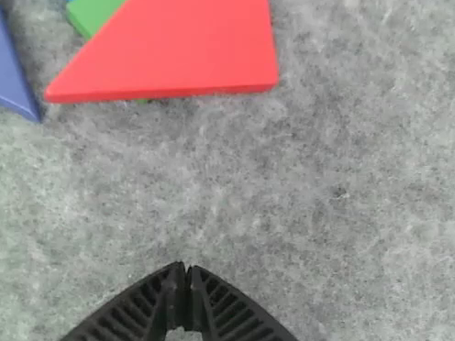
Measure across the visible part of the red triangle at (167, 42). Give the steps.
Real size ≈ 5.6 cm
Edge pixels: (83, 47), (271, 36)
Apparent size = √((271 - 83)² + (47 - 36)²) = 188 px
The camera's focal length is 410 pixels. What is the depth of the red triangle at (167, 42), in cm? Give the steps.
Depth = focal length × real size / apparent size = 410 × 5.6 / 188 = 12.2 cm
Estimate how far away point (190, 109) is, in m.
0.136
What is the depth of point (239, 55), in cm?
12.6
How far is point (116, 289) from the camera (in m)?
0.130
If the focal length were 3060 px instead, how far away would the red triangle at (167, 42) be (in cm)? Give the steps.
Depth = focal length × real size / apparent size = 3060 × 5.6 / 188 = 91.1 cm
